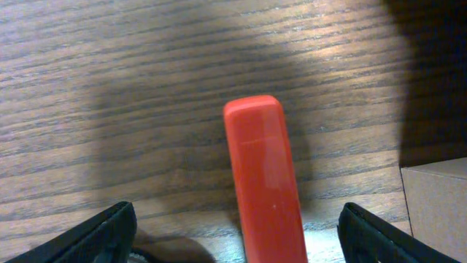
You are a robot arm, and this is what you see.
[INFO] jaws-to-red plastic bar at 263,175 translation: Right: 1 centimeter, then up: 3 centimeters, then back: 1 centimeter.
